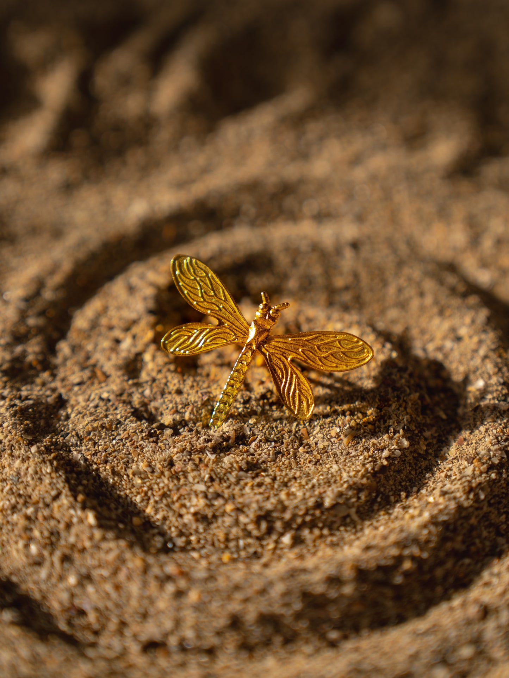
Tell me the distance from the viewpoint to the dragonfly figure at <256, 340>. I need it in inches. 3.4 in
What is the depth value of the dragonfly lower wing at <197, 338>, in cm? 8.8 cm
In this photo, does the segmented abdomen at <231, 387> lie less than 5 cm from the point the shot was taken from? no
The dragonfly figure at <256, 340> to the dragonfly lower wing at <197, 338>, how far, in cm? 0.8 cm
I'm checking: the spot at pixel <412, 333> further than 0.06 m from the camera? yes
